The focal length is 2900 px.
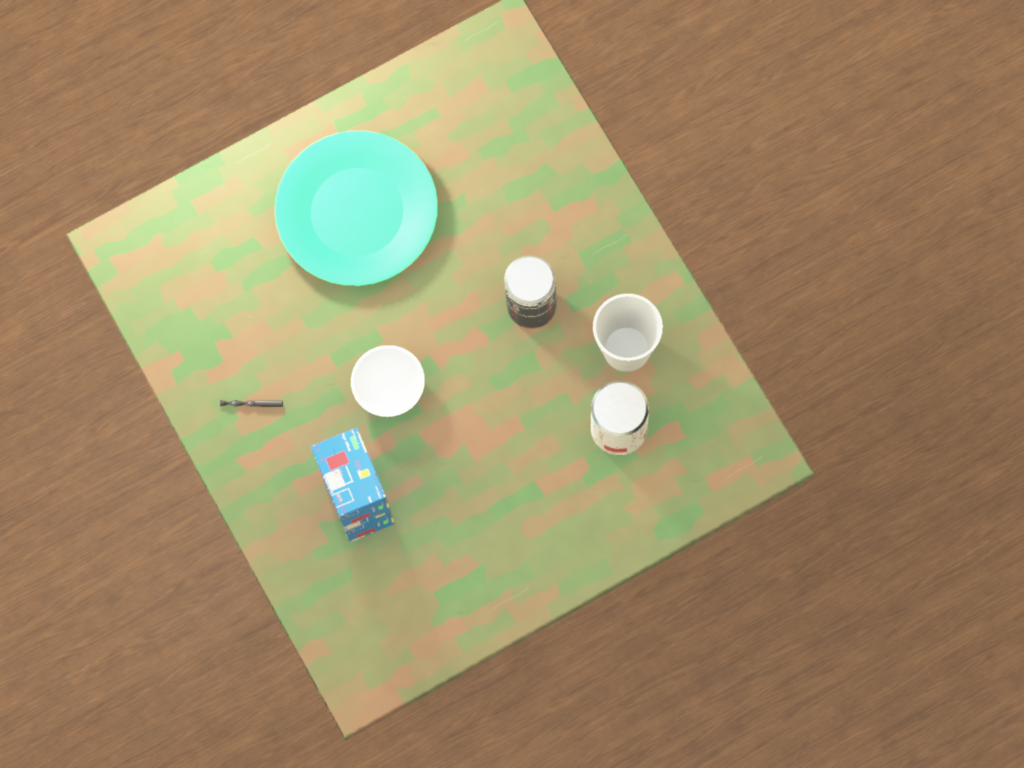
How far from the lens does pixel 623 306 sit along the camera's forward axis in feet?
12.414

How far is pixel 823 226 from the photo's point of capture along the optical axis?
483.6 centimetres

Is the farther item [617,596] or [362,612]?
[617,596]

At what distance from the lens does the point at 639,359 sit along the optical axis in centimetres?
374.4

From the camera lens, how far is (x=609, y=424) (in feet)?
12.158

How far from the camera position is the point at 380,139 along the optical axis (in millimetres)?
3909

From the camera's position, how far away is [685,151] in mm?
4876

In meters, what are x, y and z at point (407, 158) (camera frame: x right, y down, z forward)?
(-0.140, -0.303, 3.902)

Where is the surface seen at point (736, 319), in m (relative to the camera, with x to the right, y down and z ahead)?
(0.371, -0.107, 4.798)

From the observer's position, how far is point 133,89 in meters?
4.931

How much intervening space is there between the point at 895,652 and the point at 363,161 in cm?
131.7

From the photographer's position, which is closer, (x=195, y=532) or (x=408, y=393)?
(x=408, y=393)

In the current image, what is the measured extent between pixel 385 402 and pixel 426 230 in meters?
0.239

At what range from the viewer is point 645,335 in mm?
3838

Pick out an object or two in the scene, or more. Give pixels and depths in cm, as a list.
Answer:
- cup [627, 331]: 384.7 cm

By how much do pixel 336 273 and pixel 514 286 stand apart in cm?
26.7

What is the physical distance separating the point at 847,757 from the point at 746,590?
31.1 cm
